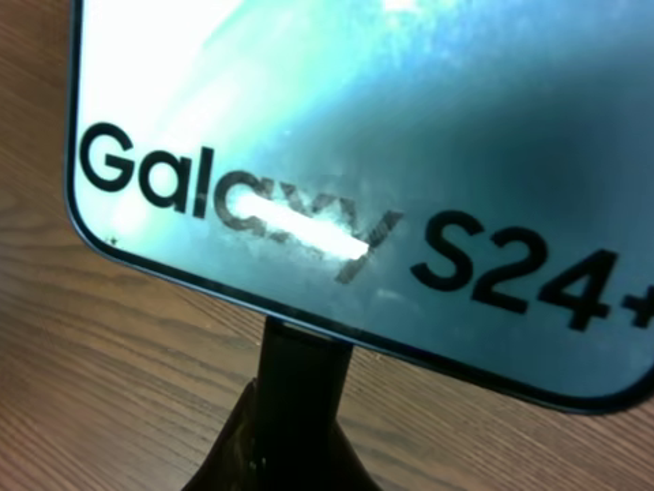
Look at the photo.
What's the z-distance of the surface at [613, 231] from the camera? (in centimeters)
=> That's 4.4 centimeters.
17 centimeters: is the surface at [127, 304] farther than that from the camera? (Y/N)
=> Y
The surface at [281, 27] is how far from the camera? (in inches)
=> Depth: 1.8 inches.
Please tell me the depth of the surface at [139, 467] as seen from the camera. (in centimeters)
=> It's roughly 26.0 centimeters from the lens.
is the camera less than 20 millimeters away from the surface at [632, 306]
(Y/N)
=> N
